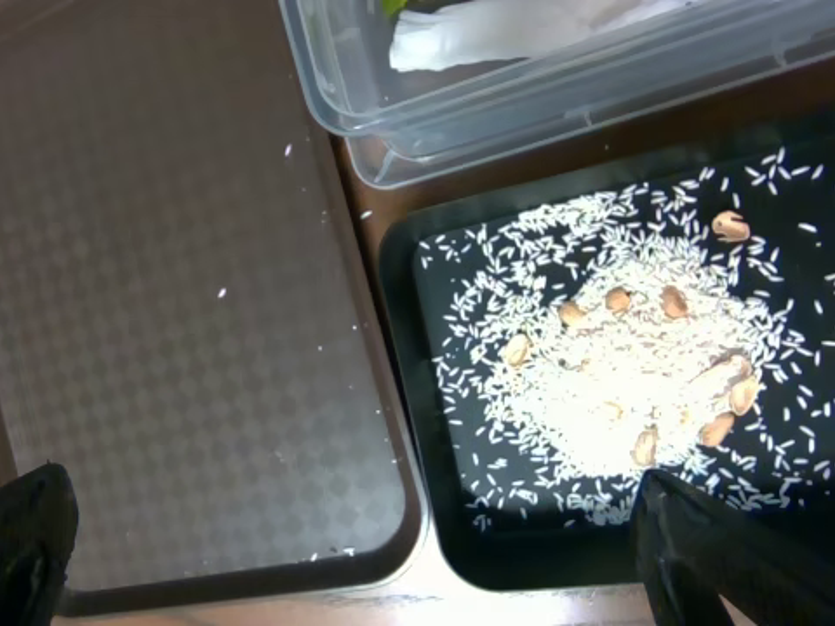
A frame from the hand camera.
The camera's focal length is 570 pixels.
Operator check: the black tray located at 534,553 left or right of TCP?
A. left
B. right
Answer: B
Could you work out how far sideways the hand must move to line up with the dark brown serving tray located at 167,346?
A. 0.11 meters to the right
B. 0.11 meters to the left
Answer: B
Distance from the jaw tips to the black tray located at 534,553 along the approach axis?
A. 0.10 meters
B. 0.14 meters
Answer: B
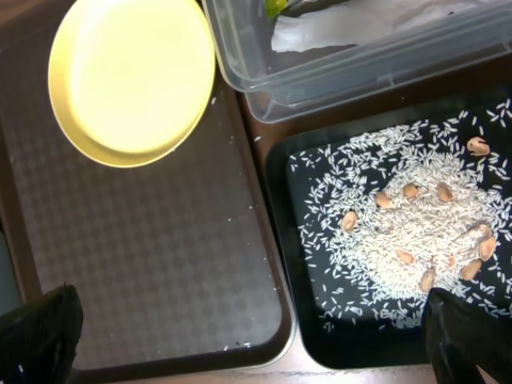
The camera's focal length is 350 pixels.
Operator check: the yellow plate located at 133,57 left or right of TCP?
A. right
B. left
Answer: B
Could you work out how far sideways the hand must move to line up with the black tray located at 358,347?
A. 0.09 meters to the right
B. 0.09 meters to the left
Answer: A
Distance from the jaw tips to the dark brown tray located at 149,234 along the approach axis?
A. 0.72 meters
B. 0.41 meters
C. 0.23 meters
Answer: C
